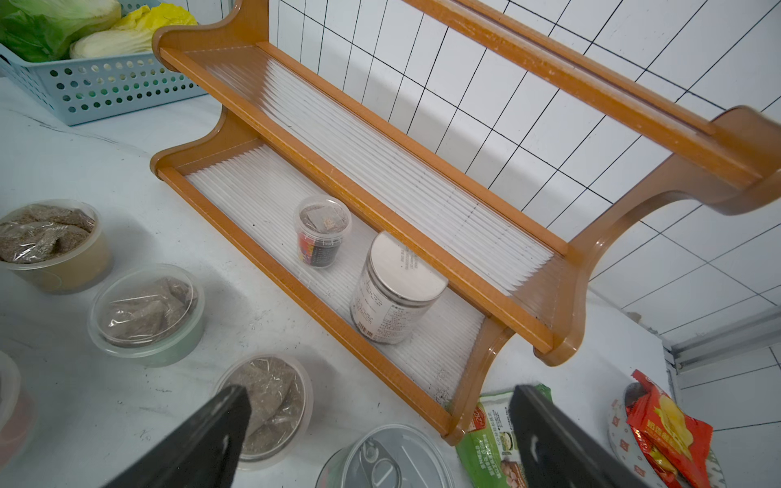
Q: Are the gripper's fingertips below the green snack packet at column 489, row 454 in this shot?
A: no
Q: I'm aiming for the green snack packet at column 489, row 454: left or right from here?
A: right
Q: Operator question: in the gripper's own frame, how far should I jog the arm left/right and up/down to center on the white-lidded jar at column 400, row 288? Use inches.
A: 0.6 inches to the right, 2.3 inches down
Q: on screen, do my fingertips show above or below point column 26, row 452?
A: above
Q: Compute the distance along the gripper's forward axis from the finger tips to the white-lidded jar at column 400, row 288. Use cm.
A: about 14.5 centimetres
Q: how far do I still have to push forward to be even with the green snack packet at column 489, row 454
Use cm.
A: about 10.3 centimetres
